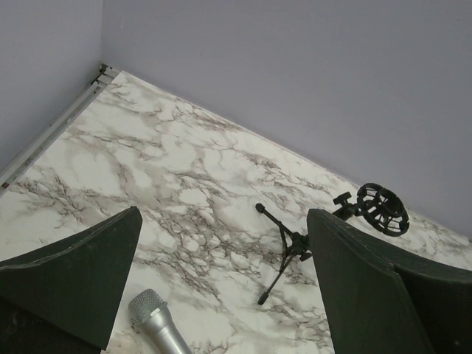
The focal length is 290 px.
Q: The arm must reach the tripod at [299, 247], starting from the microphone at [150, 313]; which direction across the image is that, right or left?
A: Right.
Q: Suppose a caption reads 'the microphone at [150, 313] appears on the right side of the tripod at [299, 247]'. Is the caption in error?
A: Yes.
